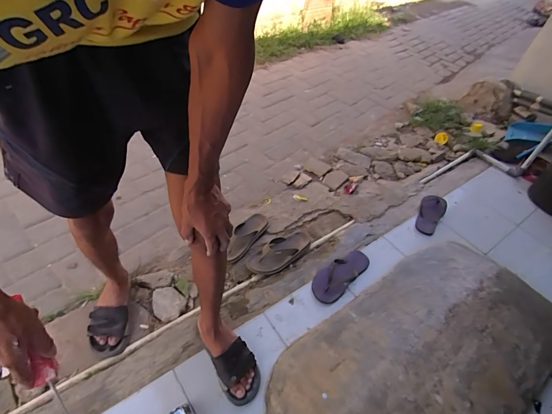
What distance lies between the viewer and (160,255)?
46.53 inches

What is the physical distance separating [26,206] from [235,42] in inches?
50.12

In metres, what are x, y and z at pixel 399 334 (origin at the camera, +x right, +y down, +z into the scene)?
(0.364, 0.377, 0.939)

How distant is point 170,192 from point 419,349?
79.4cm

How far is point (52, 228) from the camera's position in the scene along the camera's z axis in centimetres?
120.0

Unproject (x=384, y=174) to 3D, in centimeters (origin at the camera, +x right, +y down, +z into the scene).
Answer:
(56.7, -16.8, 165.6)

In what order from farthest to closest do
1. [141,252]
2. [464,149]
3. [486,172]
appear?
[464,149] > [486,172] > [141,252]

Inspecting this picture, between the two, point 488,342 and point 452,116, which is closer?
point 488,342

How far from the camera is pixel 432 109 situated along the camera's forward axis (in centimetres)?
222.1

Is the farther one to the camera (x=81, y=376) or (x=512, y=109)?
(x=512, y=109)

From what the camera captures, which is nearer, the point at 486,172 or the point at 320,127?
the point at 486,172

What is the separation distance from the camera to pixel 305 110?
209.0 cm

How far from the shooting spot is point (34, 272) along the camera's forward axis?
1.030 meters

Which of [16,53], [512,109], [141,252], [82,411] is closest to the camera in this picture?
[16,53]

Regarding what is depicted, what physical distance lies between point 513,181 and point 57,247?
2.131 metres

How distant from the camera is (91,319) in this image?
924 mm

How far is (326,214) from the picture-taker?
1377mm

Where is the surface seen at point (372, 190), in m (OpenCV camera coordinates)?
(0.460, -0.081, 1.509)

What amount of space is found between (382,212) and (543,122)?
1520 mm

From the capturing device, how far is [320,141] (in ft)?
5.999

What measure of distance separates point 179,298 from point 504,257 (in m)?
1.350

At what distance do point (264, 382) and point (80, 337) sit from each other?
545 millimetres

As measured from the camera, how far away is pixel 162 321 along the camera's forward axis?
1.002 m
